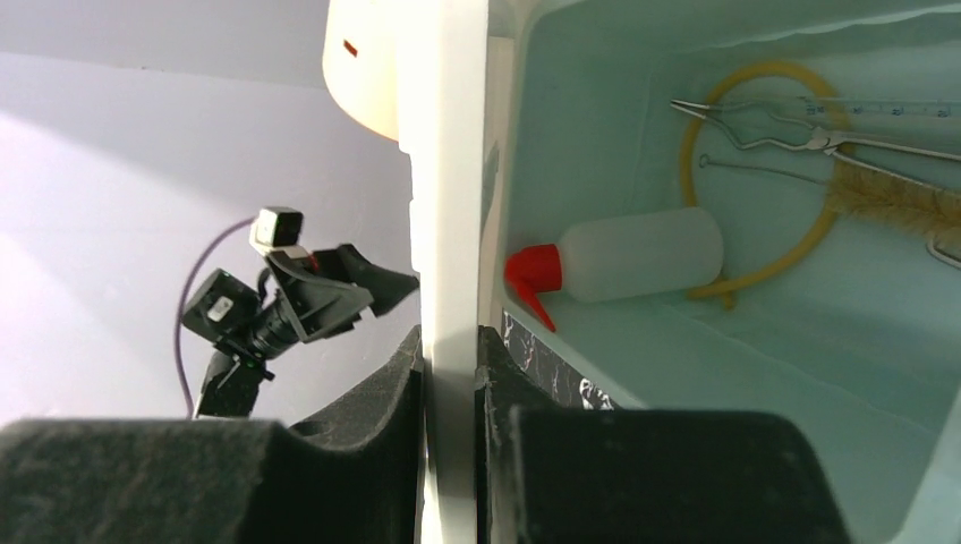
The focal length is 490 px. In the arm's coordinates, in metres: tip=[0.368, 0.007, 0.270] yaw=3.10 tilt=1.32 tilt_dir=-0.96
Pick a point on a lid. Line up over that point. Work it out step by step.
Lid: at (532, 271)
Spot straight below the gripper: (915, 309)
Error right in the picture: about -0.166 m
Error up in the picture: about 0.022 m
Picture right, in the arm's axes = (cos(yaw), sin(yaw)) = (cos(3.10), sin(3.10)) = (-0.999, 0.042)
Picture up, in the arm's axes = (-sin(yaw), cos(yaw)) = (-0.042, -0.999)
Move = error right * picture right + error up * picture up = -0.166 * (-0.999, 0.042) + 0.022 * (-0.042, -0.999) = (0.165, -0.029) m
Goal = tip + move = (0.368, 0.007) + (0.165, -0.029) = (0.533, -0.022) m
Distance to move = sqrt(0.165^2 + (-0.029)^2) = 0.168 m
Lined up already (within 0.02 m)? 0.168 >= 0.02, so no
